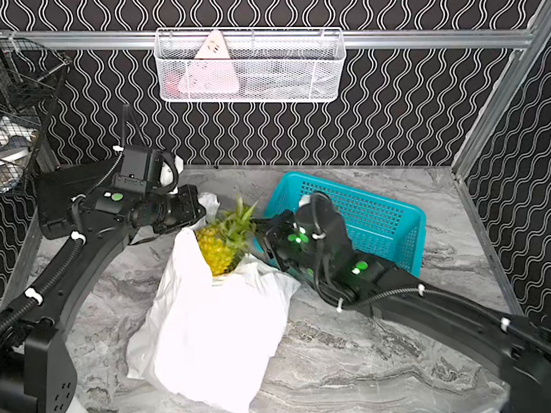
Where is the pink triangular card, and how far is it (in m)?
(211, 69), 0.912 m
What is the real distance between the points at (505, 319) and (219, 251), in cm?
47.2
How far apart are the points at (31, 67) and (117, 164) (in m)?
0.552
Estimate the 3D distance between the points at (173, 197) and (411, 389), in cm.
60.5
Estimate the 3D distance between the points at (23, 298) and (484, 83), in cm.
111.5
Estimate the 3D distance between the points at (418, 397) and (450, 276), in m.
0.307
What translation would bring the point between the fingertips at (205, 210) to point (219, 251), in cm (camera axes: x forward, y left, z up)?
-3.8, -2.8, -7.8
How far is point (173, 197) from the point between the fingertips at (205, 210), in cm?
12.2
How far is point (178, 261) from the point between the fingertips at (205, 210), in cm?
13.1
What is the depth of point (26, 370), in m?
0.442
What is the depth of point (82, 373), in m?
0.870
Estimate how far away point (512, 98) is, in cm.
104.3
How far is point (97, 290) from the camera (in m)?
0.985
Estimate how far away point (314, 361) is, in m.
0.888
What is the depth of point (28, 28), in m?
0.951
